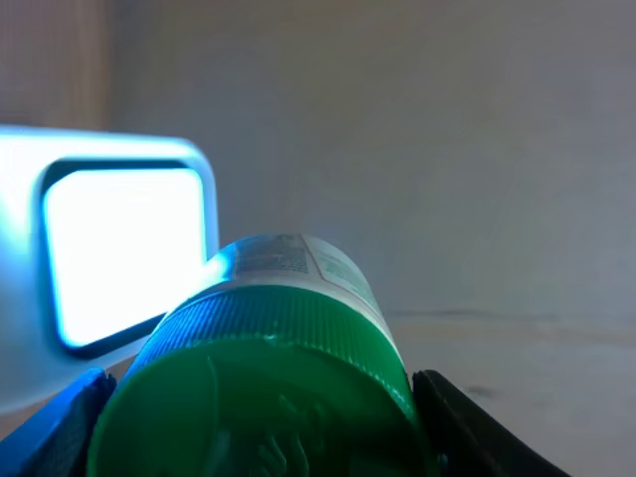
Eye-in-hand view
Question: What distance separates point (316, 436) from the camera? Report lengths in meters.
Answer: 0.071 m.

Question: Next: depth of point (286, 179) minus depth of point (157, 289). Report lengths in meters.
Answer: 0.096 m.

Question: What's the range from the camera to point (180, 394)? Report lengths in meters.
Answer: 0.068 m.

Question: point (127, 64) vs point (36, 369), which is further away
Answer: Point (127, 64).

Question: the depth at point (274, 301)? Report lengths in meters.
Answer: 0.076 m.

